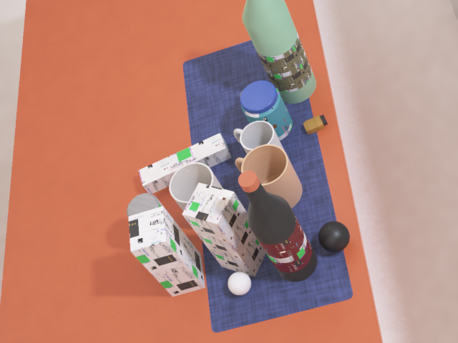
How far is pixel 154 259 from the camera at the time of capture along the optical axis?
4.751ft

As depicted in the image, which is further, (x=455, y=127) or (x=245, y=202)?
(x=455, y=127)

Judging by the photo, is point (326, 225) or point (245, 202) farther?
point (245, 202)

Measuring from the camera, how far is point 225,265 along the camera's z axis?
1551mm

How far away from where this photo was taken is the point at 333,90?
8.140ft

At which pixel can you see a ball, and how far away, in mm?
[239,283], 1491 mm

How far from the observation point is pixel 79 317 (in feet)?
5.297

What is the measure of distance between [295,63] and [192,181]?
308 mm

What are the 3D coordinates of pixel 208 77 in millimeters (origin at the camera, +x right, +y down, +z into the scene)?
(-45, -210, 1843)

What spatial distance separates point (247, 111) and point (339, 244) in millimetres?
329

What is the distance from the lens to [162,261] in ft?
4.783

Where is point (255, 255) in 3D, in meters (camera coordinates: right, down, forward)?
(0.048, 0.154, 1.515)

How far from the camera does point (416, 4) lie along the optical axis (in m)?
2.554

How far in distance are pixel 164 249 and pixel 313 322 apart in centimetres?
29.3

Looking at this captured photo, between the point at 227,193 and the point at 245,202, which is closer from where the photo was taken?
the point at 227,193

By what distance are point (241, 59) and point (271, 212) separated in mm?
597

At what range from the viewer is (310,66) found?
5.787 feet

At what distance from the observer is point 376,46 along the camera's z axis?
2.518 meters
